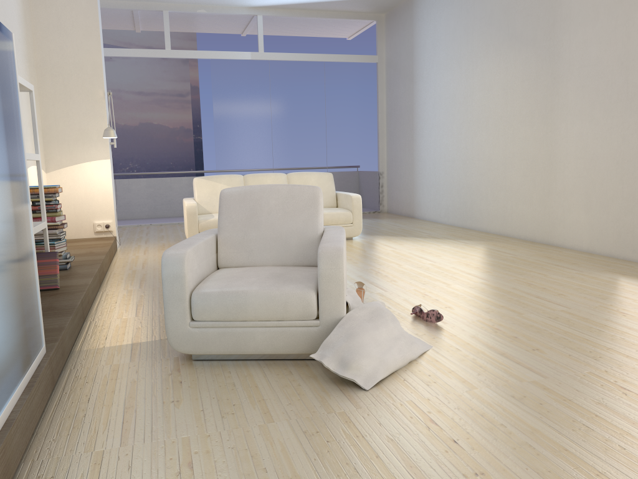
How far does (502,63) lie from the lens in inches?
265

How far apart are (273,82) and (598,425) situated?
27.8 feet

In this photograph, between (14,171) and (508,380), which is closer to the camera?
(14,171)

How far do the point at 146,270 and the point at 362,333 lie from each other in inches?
130

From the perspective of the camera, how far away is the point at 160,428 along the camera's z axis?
6.90ft

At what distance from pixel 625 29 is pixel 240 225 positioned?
13.4 ft

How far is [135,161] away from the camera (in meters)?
14.5

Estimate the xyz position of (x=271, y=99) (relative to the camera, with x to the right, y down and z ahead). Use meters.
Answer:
(-0.83, -2.43, 9.61)

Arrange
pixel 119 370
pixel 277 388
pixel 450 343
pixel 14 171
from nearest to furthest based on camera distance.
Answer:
pixel 14 171 < pixel 277 388 < pixel 119 370 < pixel 450 343

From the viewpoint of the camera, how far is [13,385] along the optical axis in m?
1.97

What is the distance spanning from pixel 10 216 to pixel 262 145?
774 centimetres

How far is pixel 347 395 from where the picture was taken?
235 centimetres

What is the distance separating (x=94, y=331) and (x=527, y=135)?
5137 millimetres

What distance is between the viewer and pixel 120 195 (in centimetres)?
1014

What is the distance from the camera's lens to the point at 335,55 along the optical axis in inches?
386

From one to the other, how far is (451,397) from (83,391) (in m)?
1.62

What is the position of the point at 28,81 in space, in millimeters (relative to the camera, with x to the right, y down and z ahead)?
(-3059, -1666, 5827)

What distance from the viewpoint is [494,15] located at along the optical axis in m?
6.83

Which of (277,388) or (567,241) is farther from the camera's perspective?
(567,241)

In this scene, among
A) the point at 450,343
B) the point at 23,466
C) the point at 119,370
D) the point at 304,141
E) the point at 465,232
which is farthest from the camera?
the point at 304,141

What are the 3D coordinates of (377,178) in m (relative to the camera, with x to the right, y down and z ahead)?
(1.09, -1.14, 10.35)

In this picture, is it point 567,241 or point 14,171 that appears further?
point 567,241

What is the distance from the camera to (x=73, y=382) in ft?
8.47
